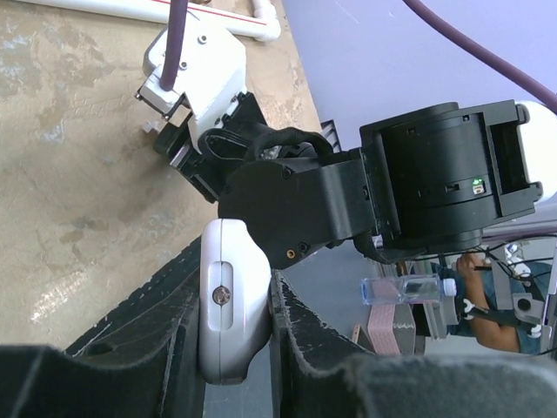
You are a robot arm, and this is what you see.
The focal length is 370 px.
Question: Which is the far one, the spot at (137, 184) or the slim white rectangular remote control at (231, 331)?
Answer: Looks like the spot at (137, 184).

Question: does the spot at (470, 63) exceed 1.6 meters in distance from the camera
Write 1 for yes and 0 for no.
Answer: 0

